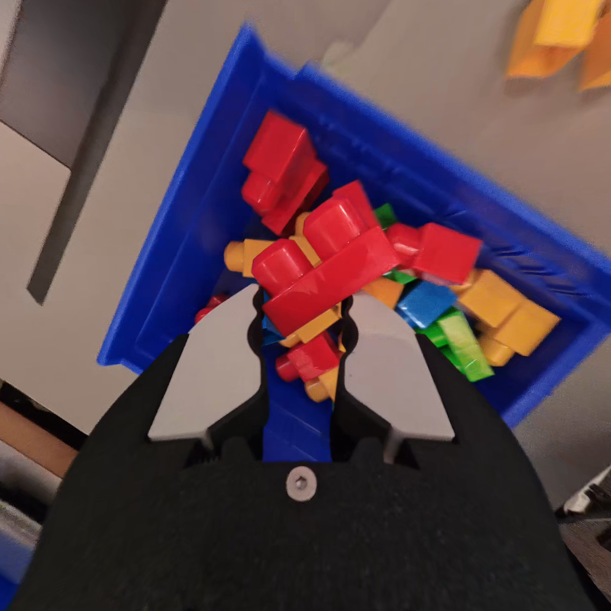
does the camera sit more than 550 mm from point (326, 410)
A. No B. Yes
A.
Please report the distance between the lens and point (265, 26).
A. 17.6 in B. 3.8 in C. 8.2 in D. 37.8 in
C.
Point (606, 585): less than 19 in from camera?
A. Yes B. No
B.
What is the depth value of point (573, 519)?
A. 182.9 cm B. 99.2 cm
B.
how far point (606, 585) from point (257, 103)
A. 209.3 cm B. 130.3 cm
A.
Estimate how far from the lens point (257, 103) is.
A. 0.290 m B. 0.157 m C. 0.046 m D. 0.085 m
B.
